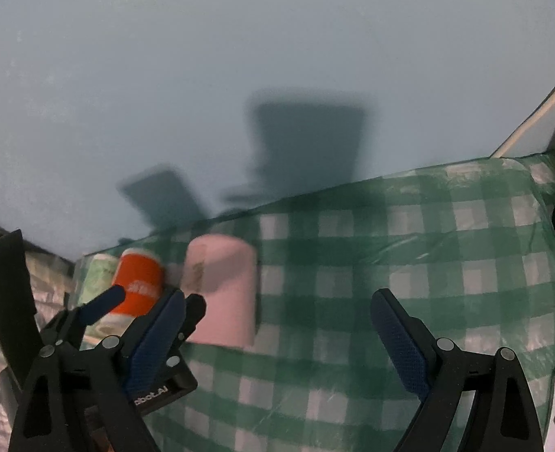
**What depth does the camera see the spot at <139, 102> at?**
Around 14.8 centimetres

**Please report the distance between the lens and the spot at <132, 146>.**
Around 18.9 centimetres

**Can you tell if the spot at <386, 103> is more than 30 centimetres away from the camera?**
No

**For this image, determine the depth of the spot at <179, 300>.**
Around 10.4 centimetres

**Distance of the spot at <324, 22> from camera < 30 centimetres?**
Yes

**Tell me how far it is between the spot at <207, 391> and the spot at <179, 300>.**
Around 18.5 centimetres

